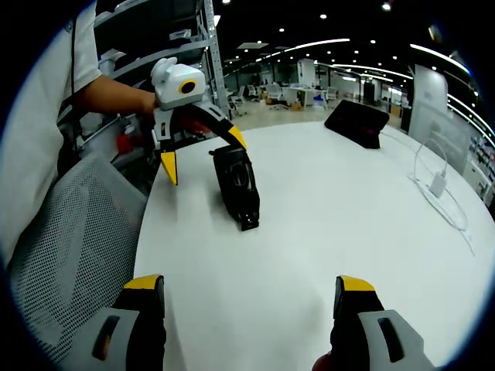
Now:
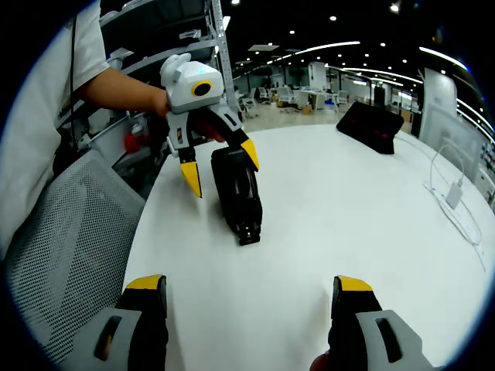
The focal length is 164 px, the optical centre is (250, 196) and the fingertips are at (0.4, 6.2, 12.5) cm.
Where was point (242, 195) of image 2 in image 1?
[242, 186]
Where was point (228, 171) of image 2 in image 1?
[230, 167]
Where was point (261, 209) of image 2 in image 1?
[259, 198]
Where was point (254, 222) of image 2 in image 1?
[253, 210]
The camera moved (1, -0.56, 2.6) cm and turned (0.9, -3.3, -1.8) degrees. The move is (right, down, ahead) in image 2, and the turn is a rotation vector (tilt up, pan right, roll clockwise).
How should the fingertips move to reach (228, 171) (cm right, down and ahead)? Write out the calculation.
Match in image 1: (230, 167)
Lens distortion: small
With the camera's turn undone = (230, 167) rotated by (-0.9, 3.3, 1.8) degrees = (240, 169)
Disparity in x = 240 - 228 = 12 px
Pixels from centre = 240 - 250 = -10 px
Depth = (focal length · move right - pixels from centre · move ahead) / disparity = (164 · 1 - (-10) · 2.6) / 12 = (164 - (-26)) / 12 = 190 / 12 = 15.8 cm
Right of the camera = (x - centre x) · depth / focal length = (228 - 250) · 15.8 / 164 = -2.1 cm
Down from the camera = (y - centre y) · depth / focal length = (171 - 196) · 15.8 / 164 = -2.4 cm
From the fingertips = (right, down, depth) - fingertips = (-2.1, -2.4, 15.8) - (0.4, 6.2, 12.5) = (-2.5, -8.6, 3.3) cm
Between the fingers? no
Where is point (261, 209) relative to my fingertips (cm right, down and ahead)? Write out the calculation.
Match in image 1: (259, 198)
Lens distortion: small
With the camera's turn undone = (259, 198) rotated by (-0.9, 3.3, 1.8) degrees = (268, 201)
Disparity in y = 201 - 209 = -8 px, too small to triangulate
Depth ≈ 18.0 cm
Right of the camera = (x - centre x) · depth / focal length = (261 - 250) · 18.0 / 164 = 1.2 cm
Down from the camera = (y - centre y) · depth / focal length = (209 - 196) · 18.0 / 164 = 1.4 cm
From the fingertips = (right, down, depth) - fingertips = (1.2, 1.4, 18.0) - (0.4, 6.2, 12.5) = (0.8, -4.8, 5.5) cm
Between the fingers? no
